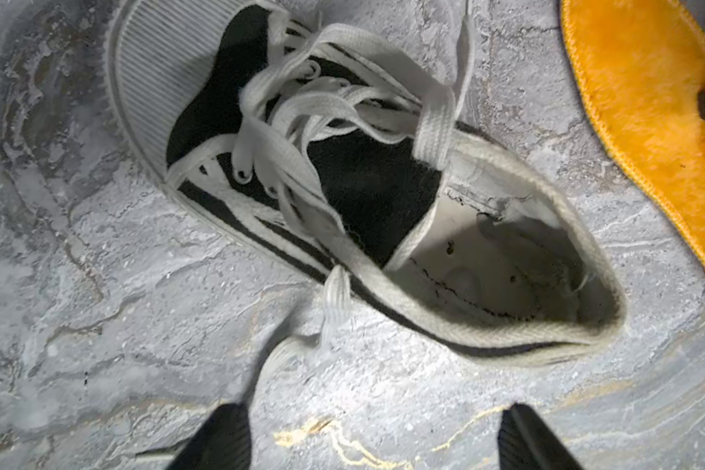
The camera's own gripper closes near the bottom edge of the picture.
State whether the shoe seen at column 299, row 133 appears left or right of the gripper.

left

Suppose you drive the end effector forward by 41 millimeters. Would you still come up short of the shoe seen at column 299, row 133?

yep

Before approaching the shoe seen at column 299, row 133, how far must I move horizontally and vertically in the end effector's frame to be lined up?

left 27 millimeters, up 29 millimeters

